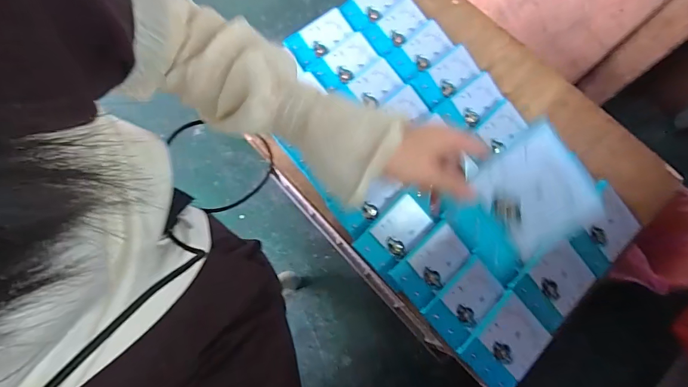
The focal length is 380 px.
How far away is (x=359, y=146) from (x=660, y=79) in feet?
3.96

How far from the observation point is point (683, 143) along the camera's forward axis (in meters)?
1.11

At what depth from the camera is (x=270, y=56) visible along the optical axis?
1.052 ft

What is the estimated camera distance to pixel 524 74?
2.179 feet

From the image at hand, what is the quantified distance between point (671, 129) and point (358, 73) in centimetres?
101.4

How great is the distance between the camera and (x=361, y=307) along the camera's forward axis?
92.8 centimetres

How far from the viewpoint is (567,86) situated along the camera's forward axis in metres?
0.67

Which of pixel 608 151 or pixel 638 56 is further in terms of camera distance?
pixel 638 56

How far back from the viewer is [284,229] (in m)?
1.01

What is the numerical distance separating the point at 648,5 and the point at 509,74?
1.527ft

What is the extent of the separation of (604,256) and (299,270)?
25.72 inches

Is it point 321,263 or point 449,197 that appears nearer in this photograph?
point 449,197

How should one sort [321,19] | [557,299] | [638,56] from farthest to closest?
[638,56], [321,19], [557,299]

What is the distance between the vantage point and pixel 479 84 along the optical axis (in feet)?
2.00

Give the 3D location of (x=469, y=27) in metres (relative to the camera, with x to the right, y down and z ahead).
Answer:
(0.227, -0.301, 0.689)

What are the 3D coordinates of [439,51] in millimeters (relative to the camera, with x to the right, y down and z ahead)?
(161, -241, 642)

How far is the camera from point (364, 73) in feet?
2.07

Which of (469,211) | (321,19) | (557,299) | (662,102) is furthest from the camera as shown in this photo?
(662,102)

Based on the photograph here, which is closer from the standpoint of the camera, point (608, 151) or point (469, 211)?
point (469, 211)

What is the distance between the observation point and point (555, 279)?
53.4cm

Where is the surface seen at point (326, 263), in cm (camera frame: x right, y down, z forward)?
(-4.5, 18.1, 97.6)

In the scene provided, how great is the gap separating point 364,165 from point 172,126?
901 millimetres

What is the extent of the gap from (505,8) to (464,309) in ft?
2.97
